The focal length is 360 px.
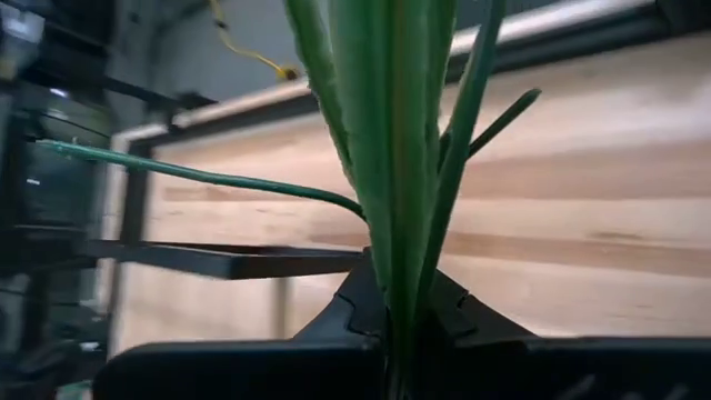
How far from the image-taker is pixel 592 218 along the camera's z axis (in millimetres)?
233

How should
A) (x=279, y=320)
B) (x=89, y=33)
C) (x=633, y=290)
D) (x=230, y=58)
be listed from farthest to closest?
1. (x=89, y=33)
2. (x=230, y=58)
3. (x=279, y=320)
4. (x=633, y=290)

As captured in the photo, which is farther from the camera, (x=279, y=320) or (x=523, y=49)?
(x=279, y=320)

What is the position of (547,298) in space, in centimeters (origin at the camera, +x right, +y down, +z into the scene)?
(12.6, 6.7, 24.4)

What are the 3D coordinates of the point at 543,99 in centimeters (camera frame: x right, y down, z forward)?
(13.2, -7.3, 26.0)

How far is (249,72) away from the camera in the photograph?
1.932m

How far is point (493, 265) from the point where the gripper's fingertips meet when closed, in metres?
0.184

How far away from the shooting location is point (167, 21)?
105.42 inches

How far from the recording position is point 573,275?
236mm

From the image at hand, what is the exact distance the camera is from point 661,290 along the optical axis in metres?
0.208

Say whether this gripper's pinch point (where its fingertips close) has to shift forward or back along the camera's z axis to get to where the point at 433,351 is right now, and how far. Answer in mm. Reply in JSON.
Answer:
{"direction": "back", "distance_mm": 43}

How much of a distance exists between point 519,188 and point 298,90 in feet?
0.872

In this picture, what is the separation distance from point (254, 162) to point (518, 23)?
0.339 metres

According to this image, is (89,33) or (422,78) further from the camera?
(89,33)

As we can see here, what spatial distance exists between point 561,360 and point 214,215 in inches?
20.97

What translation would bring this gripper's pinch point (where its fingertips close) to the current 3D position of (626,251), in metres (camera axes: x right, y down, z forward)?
(0.152, 0.014, 0.111)

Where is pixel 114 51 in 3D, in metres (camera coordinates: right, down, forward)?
(-2.254, -1.345, 3.234)

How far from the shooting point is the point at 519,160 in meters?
0.265

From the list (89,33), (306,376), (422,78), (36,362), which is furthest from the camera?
(89,33)

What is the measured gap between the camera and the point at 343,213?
1.205ft

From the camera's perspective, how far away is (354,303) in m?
0.070

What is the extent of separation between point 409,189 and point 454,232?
23.3 centimetres

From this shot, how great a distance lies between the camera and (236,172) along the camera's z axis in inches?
19.44

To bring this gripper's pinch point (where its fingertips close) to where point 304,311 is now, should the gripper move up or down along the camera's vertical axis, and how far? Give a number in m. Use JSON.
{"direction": "down", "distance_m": 0.101}

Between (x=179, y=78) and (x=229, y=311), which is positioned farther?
(x=179, y=78)

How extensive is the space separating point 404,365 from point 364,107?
0.172 feet

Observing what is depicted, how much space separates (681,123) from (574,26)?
0.298 ft
